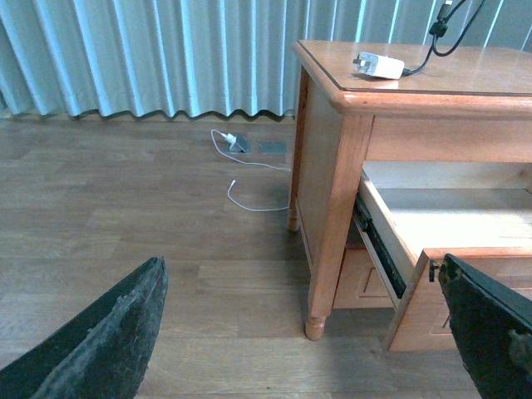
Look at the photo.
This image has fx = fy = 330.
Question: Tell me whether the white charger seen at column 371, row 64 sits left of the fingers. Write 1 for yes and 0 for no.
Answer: 0

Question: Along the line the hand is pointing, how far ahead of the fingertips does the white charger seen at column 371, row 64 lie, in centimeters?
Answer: Looks like 34.8 cm.

